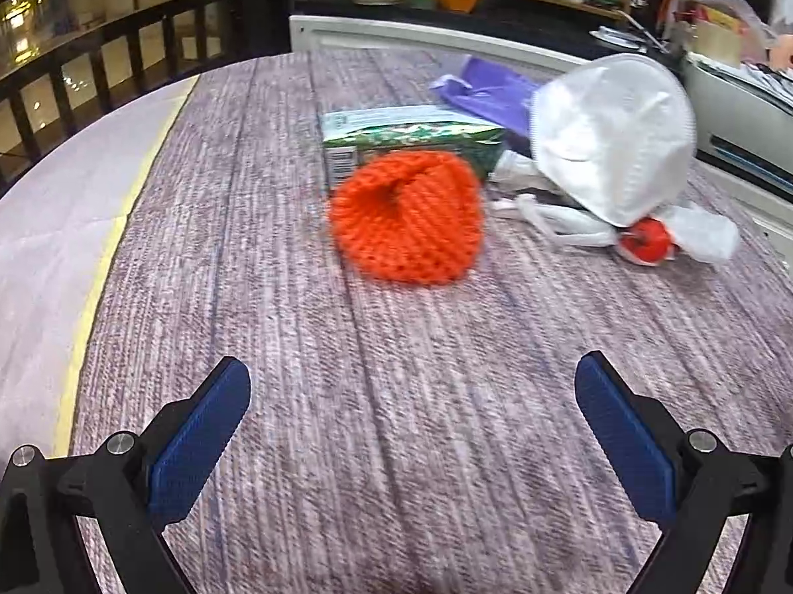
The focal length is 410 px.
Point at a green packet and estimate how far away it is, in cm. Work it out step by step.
Position in the image: (411, 137)
Edge pixels: (322, 150), (503, 137)
Size in the image = √((503 − 322)² + (150 − 137)²) = 181 px
Physical size ≈ 11.9 cm
Distance from the camera = focal length × physical size / size in the image = 410 × 11.9 / 181 = 27.0 cm
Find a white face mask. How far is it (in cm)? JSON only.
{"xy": [614, 137], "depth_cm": 21.6}
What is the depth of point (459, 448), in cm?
15.2
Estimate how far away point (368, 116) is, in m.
0.263
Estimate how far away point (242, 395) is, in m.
0.104
